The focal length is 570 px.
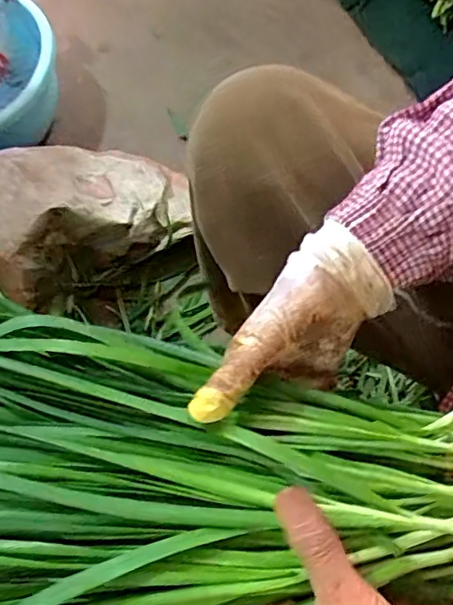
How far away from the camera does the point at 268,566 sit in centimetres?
25.3

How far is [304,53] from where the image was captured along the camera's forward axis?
39.49 inches

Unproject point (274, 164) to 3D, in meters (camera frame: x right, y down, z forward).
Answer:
(0.033, -0.088, 0.395)

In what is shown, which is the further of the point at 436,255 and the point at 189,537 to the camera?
the point at 436,255

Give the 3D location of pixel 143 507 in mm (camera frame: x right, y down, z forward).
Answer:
(-39, 101, 265)

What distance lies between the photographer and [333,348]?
335mm

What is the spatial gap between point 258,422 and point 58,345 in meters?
0.114

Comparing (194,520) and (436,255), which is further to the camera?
(436,255)

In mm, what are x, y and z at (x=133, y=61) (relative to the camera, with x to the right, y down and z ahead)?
(-155, -401, 1044)

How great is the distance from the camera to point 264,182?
0.396 metres

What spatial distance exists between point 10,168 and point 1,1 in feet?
0.900

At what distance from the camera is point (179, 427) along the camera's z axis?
282 millimetres

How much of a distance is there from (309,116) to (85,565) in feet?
1.009

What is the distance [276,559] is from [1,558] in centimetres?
13.2

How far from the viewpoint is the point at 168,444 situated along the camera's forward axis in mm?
280

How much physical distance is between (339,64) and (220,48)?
214mm

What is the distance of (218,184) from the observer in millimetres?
400

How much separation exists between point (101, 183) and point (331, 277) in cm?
60.5

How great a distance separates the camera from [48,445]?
291mm

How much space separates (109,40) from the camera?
3.420ft
